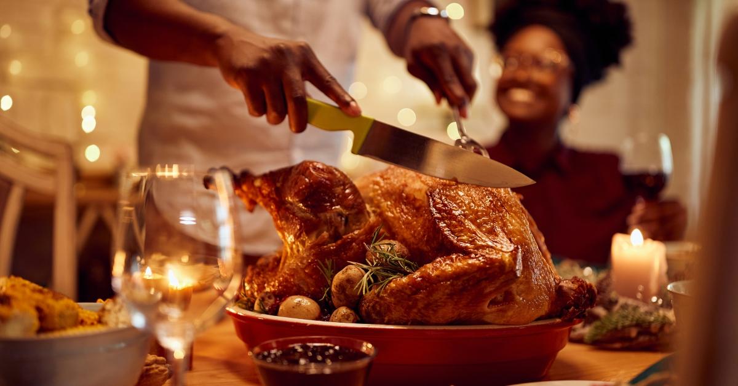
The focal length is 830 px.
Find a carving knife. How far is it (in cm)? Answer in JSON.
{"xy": [414, 149], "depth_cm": 81.4}
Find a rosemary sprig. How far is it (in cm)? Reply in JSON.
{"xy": [382, 265], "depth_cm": 77.8}
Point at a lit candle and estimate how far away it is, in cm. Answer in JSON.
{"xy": [638, 267], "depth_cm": 102.4}
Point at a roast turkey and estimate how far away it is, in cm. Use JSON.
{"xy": [433, 232], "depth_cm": 77.3}
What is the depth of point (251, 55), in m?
0.822
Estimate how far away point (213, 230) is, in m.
0.613
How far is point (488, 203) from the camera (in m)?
0.791
